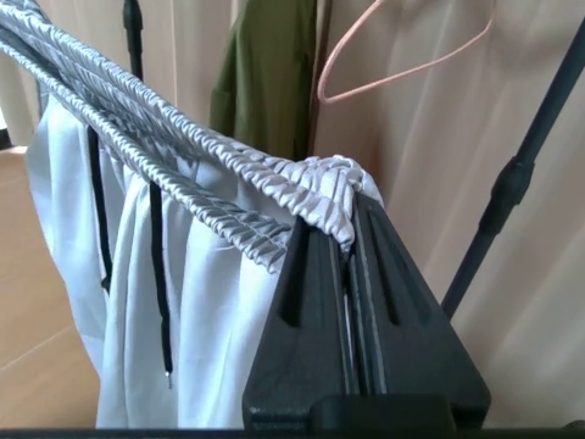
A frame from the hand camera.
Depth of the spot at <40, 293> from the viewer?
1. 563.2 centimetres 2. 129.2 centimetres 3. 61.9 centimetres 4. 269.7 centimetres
2. 129.2 centimetres

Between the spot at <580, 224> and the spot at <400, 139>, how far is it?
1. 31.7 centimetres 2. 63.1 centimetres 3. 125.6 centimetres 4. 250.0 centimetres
1. 31.7 centimetres

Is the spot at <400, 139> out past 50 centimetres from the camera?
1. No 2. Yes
2. Yes

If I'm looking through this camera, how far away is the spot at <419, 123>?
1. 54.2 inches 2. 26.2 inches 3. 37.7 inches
2. 26.2 inches

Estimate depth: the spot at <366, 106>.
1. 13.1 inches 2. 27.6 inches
2. 27.6 inches

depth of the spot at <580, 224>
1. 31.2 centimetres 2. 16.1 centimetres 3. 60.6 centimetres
3. 60.6 centimetres

